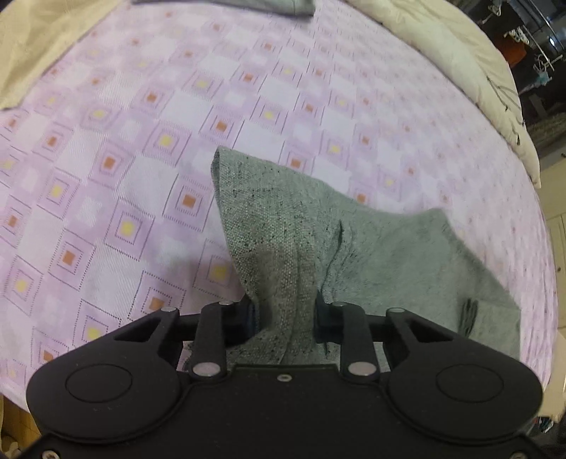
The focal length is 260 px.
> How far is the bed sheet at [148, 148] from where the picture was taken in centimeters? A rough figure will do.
19
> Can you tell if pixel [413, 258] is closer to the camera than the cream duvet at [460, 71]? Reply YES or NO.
YES.
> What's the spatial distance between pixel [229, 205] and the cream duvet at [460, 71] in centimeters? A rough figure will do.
85
